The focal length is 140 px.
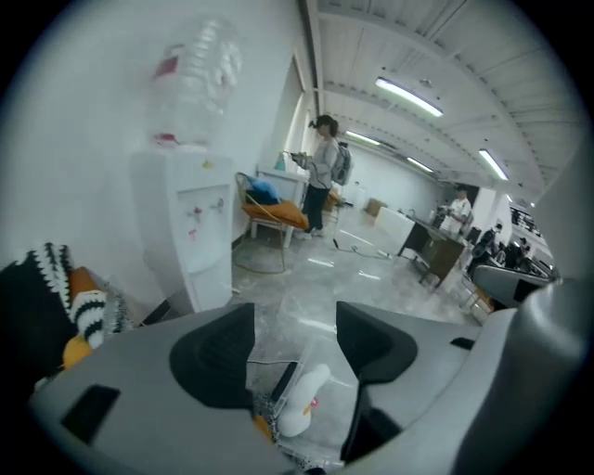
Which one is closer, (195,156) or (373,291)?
(195,156)

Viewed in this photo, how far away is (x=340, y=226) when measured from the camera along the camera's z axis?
308.4 cm

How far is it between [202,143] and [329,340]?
122.6 cm

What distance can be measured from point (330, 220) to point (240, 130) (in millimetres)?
2847

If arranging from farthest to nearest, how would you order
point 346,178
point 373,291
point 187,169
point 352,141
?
1. point 352,141
2. point 346,178
3. point 373,291
4. point 187,169

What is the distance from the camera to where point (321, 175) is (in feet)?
5.050

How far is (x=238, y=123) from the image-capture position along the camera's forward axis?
82.2 cm

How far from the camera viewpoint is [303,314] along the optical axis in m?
0.939

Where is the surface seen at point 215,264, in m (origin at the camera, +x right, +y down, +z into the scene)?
(-0.378, 0.146, 0.614)

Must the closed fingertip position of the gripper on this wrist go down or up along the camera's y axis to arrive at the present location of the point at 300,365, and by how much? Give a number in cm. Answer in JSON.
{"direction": "down", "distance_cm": 67.4}

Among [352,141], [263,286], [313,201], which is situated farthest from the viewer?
[352,141]

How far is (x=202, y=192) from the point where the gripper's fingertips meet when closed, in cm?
47.6

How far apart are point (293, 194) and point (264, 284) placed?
922 millimetres

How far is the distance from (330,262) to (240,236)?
1090 mm

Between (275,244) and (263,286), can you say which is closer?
(263,286)

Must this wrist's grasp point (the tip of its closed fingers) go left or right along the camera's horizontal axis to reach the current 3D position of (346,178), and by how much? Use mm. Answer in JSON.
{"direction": "right", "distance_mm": 596}

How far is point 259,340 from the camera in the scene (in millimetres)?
696

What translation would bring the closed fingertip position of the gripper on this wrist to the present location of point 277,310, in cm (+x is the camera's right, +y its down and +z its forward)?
(-13.4, 48.4, 80.9)

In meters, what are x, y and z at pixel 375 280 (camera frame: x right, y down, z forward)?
(0.957, 0.552, 1.501)

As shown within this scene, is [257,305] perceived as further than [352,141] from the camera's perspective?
No

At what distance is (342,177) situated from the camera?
5.030ft

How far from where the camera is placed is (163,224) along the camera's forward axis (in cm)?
34.1

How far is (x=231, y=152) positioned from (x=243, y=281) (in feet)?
3.278

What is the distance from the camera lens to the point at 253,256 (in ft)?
4.602

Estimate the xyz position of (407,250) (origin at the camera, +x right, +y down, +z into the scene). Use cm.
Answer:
(254.6, 35.4, 267.5)

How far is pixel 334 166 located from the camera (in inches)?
58.65

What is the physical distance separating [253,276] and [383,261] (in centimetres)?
199.2
